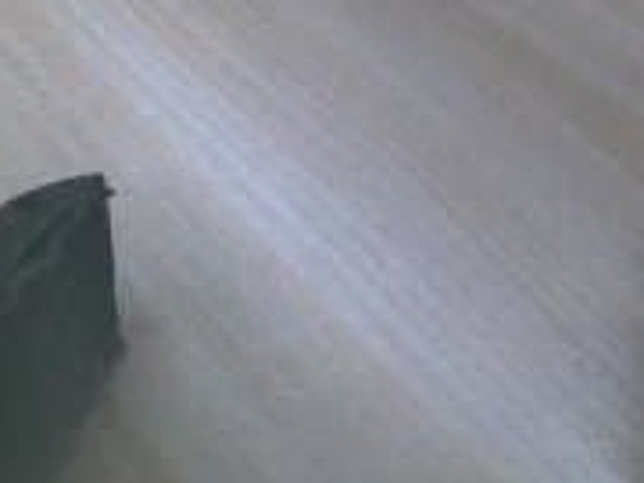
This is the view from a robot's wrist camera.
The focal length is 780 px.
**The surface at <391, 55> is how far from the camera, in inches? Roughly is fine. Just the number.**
7

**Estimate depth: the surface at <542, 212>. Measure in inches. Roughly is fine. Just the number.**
6

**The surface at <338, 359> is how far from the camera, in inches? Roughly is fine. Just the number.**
5

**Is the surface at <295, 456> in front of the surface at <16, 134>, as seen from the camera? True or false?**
True

